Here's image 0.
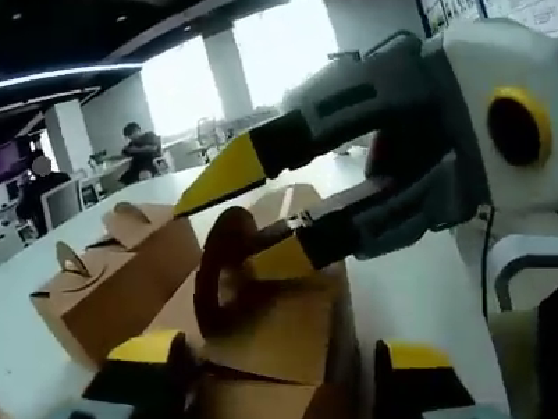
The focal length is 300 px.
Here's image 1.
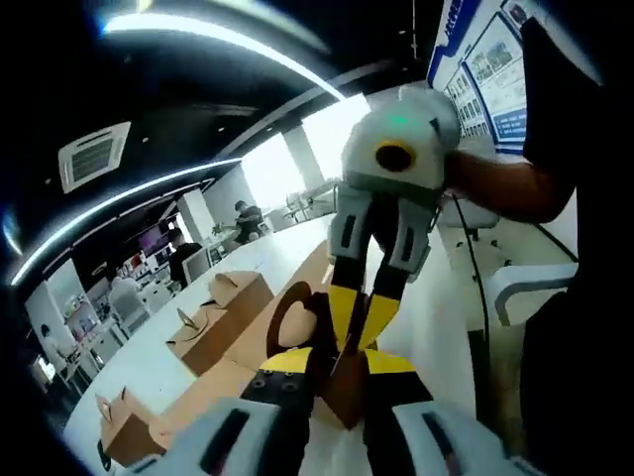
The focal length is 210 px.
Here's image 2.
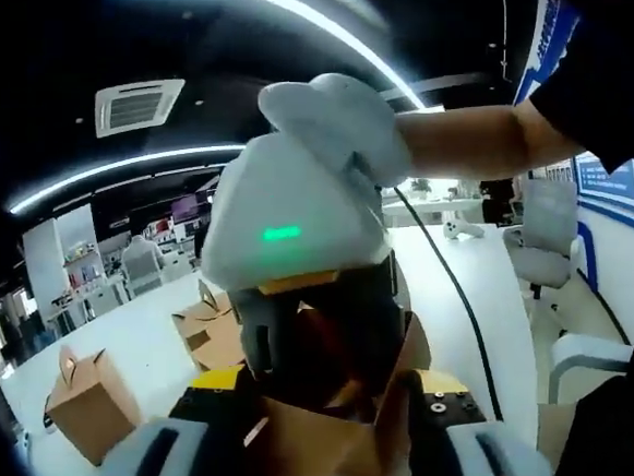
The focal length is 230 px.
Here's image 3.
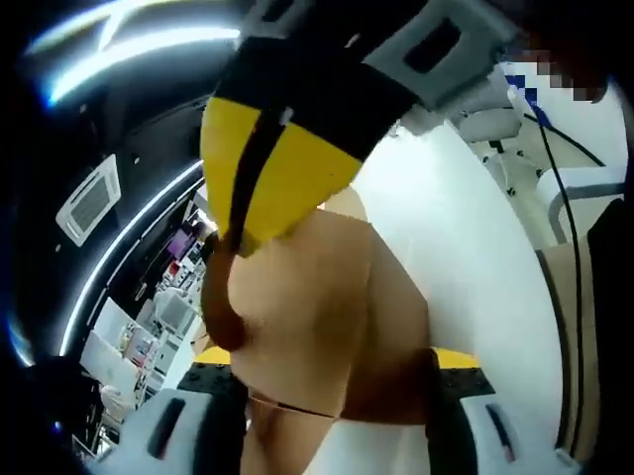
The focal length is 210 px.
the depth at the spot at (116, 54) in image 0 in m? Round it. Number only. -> 3.8
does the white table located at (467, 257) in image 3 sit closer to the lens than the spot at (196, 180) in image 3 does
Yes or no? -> Yes.
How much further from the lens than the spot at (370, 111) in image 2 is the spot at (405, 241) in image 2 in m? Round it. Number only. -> 0.6
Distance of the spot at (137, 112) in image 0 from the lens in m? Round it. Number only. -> 4.9
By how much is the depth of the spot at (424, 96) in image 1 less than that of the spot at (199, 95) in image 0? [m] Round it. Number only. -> 4.5
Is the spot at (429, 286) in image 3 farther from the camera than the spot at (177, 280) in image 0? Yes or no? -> No.
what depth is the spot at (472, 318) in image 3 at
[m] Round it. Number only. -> 0.1
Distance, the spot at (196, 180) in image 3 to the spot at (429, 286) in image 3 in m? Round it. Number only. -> 6.0
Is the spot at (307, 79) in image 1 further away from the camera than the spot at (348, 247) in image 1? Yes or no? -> Yes.
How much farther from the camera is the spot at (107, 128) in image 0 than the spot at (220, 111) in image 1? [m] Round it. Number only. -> 2.7
